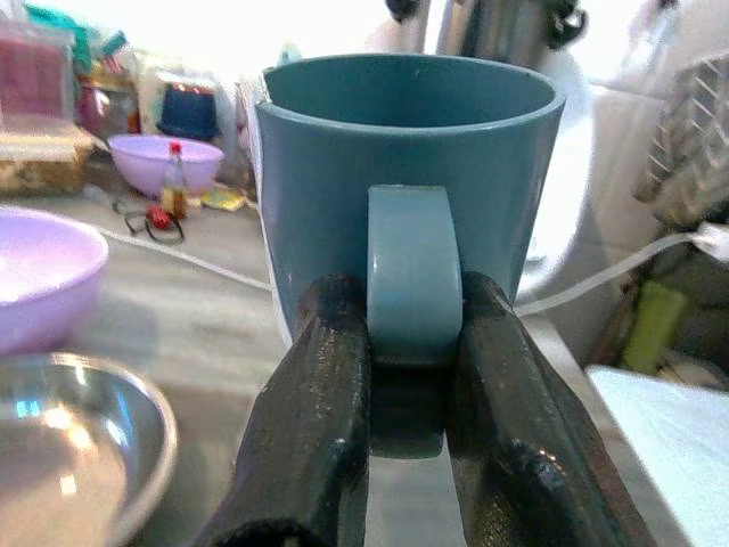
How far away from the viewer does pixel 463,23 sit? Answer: approx. 47.5 centimetres
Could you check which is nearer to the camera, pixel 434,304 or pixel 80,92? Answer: pixel 434,304
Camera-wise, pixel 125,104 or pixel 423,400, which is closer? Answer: pixel 423,400
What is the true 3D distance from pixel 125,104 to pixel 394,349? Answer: approx. 73.9 centimetres
